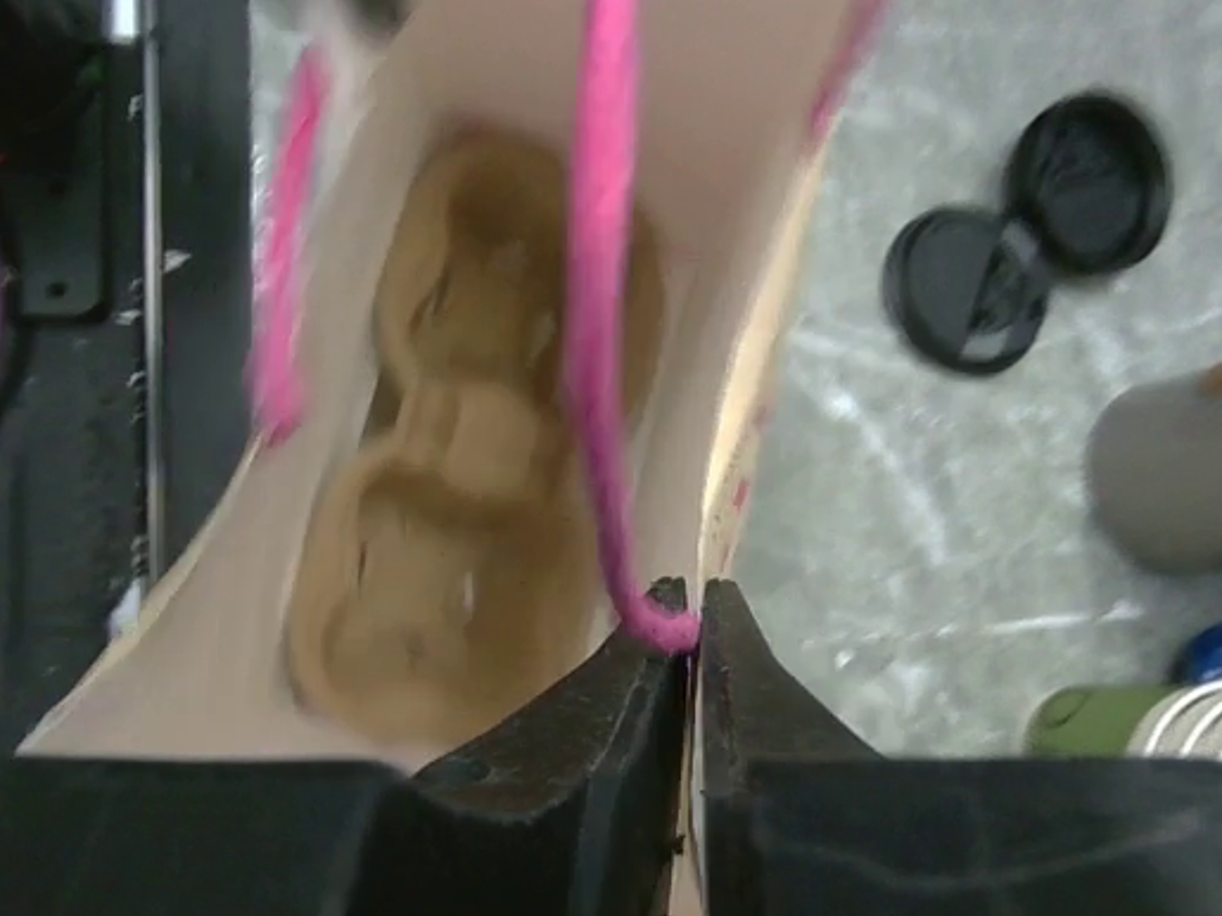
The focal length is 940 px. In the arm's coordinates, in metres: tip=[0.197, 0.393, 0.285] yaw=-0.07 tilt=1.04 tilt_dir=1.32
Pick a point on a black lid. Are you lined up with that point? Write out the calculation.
Black lid: at (1085, 179)
Spot straight below the gripper: (537, 604)
Gap right in the image ≈ 0.273 m
Gap up in the image ≈ 0.222 m
Image right, in the arm's axes = (cos(yaw), sin(yaw)) = (cos(-0.07), sin(-0.07)) = (0.998, -0.070)
Image up, in the arm's axes = (-sin(yaw), cos(yaw)) = (0.070, 0.998)
Move = gap right × image right + gap up × image up = 0.273 × (0.998, -0.070) + 0.222 × (0.070, 0.998) = (0.288, 0.202) m
New position = tip + move = (0.197, 0.393) + (0.288, 0.202) = (0.485, 0.595) m
Length of the move = √(0.288² + 0.202²) = 0.352 m
Lined up (within 0.02 m)? 0.352 ≥ 0.02, so no
